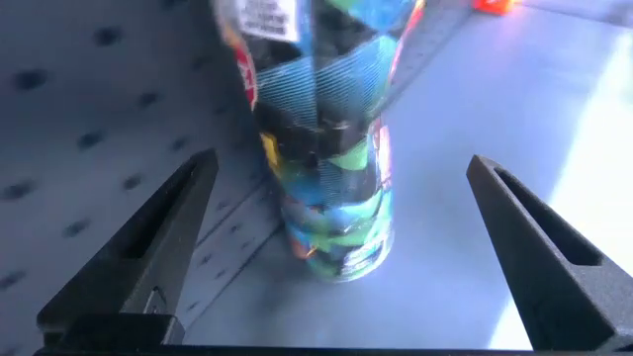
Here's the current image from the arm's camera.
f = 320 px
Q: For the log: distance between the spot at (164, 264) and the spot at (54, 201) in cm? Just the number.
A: 5.6
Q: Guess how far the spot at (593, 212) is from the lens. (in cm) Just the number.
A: 23.1
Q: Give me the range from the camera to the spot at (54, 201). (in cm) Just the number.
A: 10.9
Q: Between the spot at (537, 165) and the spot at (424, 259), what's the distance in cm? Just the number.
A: 13.0
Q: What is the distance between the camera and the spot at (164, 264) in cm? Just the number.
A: 8.6
